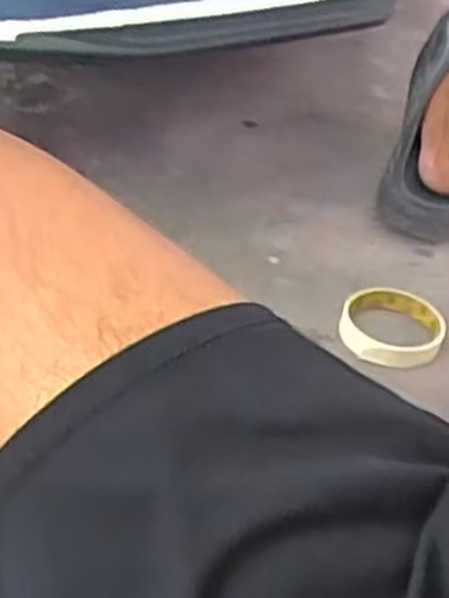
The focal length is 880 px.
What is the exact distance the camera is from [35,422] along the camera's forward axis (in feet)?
0.92

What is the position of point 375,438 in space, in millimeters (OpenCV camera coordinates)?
(54, 50, 311)

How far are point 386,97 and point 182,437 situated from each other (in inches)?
39.10

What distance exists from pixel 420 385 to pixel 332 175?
33.0 cm

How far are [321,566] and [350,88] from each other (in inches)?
38.85

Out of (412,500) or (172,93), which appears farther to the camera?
(172,93)

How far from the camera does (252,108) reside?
1.07 metres

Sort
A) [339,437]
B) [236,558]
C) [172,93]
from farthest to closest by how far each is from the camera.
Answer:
[172,93] → [339,437] → [236,558]

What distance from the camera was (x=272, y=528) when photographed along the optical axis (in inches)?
10.74

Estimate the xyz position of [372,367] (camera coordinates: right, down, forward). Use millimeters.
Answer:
(120, 56, 718)

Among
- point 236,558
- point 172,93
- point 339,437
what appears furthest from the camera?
point 172,93

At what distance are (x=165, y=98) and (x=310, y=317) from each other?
0.41 m

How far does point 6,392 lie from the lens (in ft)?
0.93

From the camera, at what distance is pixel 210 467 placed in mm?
273

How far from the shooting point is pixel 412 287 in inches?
32.18

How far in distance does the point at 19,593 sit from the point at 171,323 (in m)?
0.11

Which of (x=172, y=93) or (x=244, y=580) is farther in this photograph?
(x=172, y=93)

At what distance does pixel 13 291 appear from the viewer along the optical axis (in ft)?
0.93

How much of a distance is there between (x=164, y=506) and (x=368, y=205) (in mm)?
700

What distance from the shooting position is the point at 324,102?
115.1 centimetres

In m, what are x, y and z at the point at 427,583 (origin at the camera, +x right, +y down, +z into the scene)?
(0.066, 0.092, 0.279)

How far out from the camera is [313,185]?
953 millimetres

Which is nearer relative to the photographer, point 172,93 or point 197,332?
point 197,332
